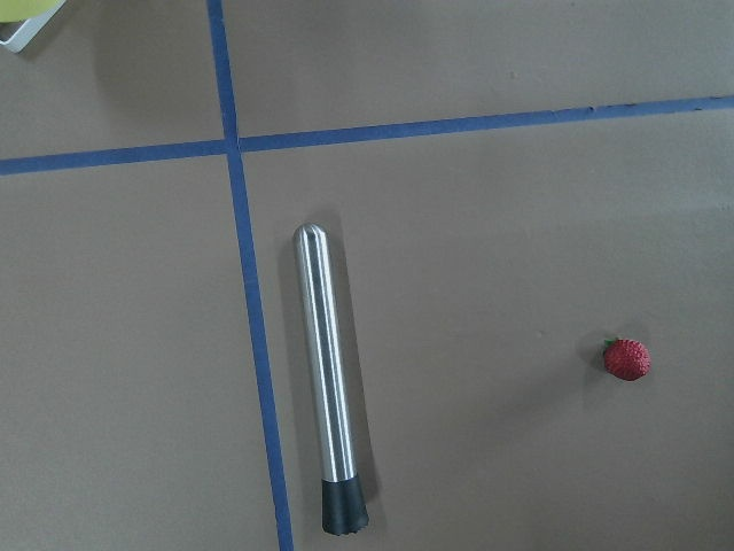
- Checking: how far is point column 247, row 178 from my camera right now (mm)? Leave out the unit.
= 364
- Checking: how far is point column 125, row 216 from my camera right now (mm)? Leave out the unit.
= 353
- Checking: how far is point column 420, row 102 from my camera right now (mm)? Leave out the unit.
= 381
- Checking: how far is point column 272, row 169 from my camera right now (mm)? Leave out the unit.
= 367
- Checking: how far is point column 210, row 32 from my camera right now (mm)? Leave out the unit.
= 358
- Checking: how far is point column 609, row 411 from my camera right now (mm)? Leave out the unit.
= 409
